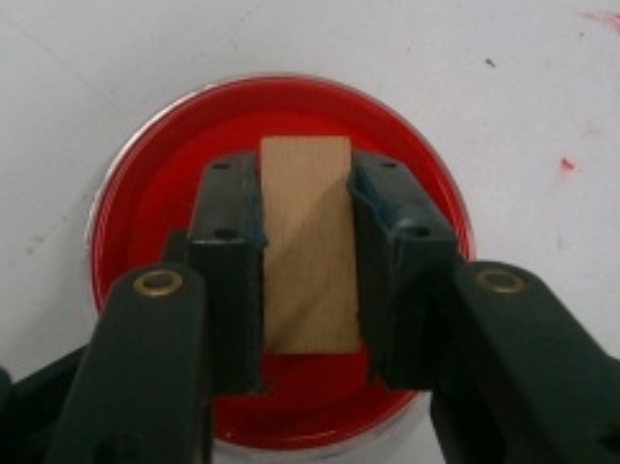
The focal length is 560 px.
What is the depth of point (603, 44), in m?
0.14
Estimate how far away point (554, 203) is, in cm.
13.3
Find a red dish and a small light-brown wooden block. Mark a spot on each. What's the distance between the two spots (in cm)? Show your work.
Red dish: pixel (318, 408), depth ≈ 10.7 cm
Small light-brown wooden block: pixel (311, 293), depth ≈ 7.9 cm
Gap in the image plane ≈ 2.5 cm
Depth gap = 10.7 − 7.9 = 2.8 cm
Straight-line distance = √(gap in the image plane² + depth gap²) = √(2.5² + 2.8²) = 3.8 cm
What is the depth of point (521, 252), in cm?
13.0
